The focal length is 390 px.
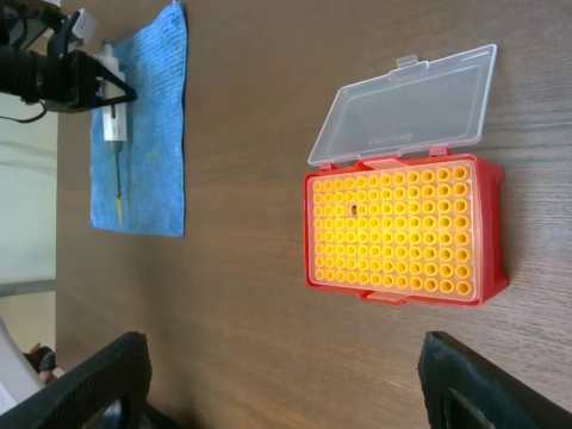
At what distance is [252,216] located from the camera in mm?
415

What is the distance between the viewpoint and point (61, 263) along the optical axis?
0.820m

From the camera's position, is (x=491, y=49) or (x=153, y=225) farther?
(x=153, y=225)

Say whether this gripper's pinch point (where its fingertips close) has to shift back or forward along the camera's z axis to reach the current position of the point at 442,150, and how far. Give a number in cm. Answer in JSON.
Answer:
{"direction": "forward", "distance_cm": 12.0}

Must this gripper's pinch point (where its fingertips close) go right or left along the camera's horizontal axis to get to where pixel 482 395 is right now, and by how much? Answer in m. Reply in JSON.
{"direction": "right", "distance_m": 0.037}

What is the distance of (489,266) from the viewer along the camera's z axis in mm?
216

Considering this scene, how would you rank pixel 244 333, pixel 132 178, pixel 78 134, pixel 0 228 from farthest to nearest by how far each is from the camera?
pixel 0 228 → pixel 78 134 → pixel 132 178 → pixel 244 333

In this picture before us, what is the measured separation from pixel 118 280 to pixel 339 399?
0.438m

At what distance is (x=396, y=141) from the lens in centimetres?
26.9

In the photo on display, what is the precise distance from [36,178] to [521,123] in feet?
5.175

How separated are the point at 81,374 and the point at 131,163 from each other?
0.565 m

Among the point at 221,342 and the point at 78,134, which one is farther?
the point at 78,134

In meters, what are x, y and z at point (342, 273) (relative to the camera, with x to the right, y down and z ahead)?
(0.038, 0.040, 0.264)

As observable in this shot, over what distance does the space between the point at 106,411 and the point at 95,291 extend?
0.696 metres

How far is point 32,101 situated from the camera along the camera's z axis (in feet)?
1.611

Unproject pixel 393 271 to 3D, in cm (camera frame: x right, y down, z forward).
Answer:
(6.6, 3.5, 24.0)

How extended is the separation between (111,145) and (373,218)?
20.77 inches

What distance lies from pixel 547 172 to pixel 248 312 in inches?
11.83

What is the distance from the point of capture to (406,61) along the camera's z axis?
0.958ft

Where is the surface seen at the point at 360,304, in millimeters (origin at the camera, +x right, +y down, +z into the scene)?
(62, 75, 324)

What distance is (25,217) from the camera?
137.2cm

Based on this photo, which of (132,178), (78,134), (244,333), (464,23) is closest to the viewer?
(464,23)

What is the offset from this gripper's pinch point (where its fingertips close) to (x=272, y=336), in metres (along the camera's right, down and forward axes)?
(-0.014, 0.093, 0.296)

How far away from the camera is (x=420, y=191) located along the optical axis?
0.748 ft

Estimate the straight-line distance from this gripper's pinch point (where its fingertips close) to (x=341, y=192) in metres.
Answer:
0.176

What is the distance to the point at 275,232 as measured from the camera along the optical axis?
0.390 m

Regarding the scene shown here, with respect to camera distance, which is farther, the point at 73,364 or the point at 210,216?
the point at 73,364
